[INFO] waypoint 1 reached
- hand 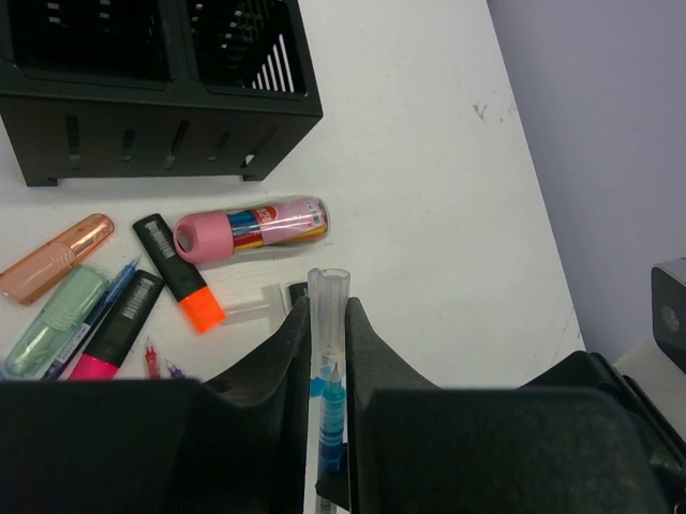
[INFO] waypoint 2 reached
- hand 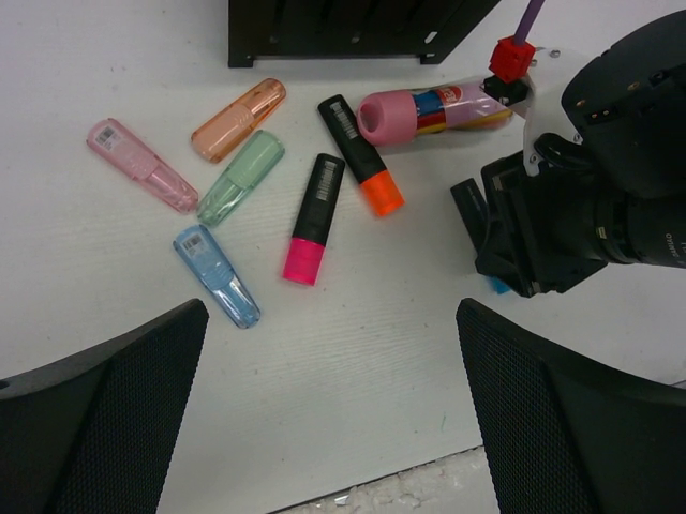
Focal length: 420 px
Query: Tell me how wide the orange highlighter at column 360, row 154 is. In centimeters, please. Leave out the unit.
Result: 2.6
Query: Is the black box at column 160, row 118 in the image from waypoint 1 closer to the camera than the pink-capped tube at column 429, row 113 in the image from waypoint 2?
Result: Yep
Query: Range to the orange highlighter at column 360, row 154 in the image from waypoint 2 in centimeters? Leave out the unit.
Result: 33.7
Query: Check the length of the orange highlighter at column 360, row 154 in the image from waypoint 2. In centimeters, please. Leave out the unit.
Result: 10.5
